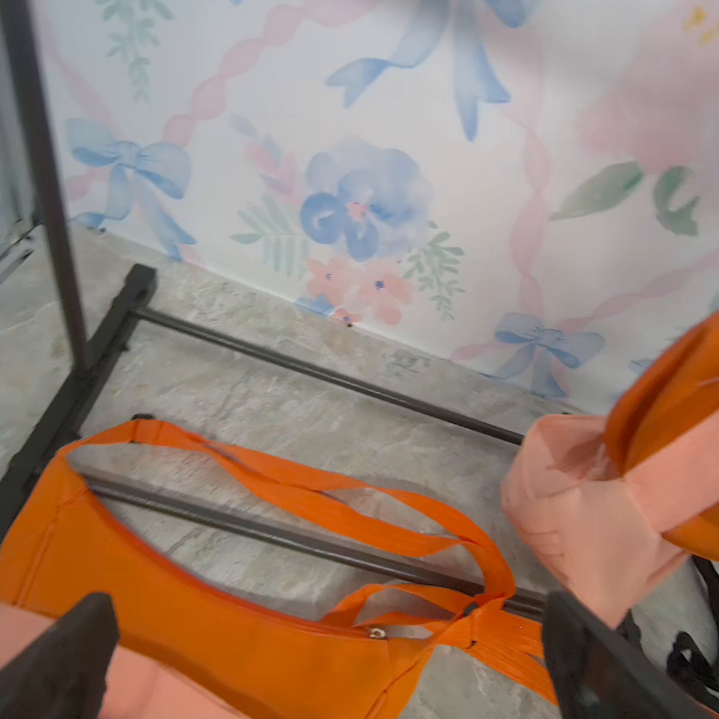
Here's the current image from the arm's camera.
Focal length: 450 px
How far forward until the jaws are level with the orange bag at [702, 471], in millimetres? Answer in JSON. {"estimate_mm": 149}
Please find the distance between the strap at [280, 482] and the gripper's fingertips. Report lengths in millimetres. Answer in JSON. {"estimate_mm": 338}
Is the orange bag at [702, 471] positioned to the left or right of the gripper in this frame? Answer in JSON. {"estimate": "right"}
